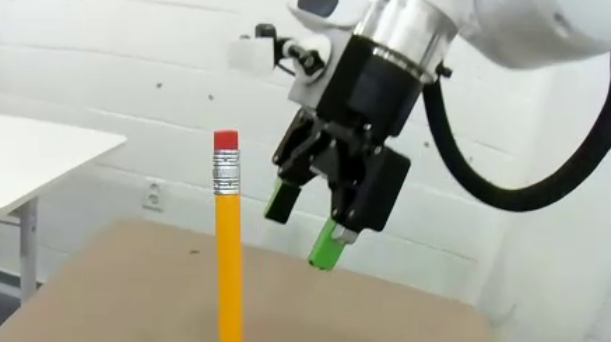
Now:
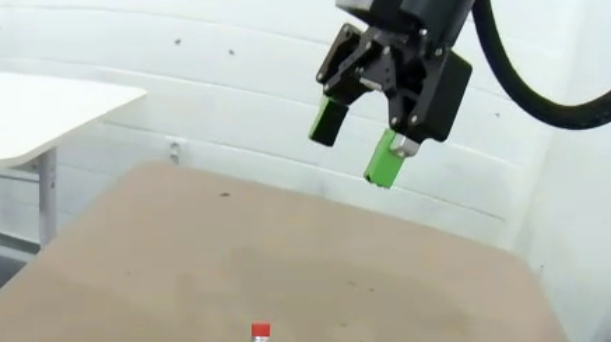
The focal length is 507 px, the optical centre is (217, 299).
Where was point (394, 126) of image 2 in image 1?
[335, 217]
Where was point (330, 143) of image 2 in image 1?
[284, 220]
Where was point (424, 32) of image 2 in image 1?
[368, 127]
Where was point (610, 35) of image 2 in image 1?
[584, 78]
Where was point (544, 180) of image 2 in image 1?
[516, 222]
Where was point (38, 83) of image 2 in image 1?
[22, 126]
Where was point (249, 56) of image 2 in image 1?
[228, 100]
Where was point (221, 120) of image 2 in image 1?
[200, 163]
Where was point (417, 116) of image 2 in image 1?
[354, 210]
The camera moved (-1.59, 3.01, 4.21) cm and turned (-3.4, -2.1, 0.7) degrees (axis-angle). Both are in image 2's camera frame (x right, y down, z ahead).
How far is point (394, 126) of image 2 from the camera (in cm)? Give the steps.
In image 1: (335, 217)
Lens distortion: too large to triangulate
Depth by eye ≈ 29.7 cm
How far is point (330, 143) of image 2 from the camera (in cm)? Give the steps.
In image 1: (284, 220)
Lens distortion: too large to triangulate
Depth by eye ≈ 39.4 cm
